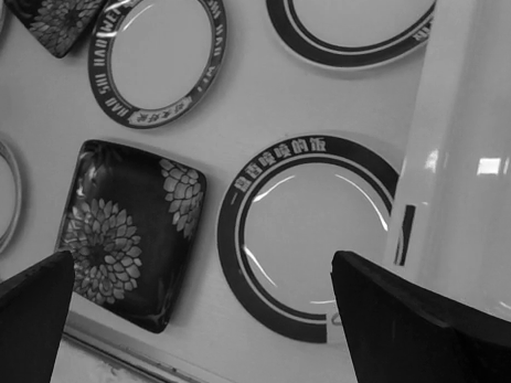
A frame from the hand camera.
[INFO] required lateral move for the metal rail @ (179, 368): Left
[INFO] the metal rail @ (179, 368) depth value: 49.0 cm
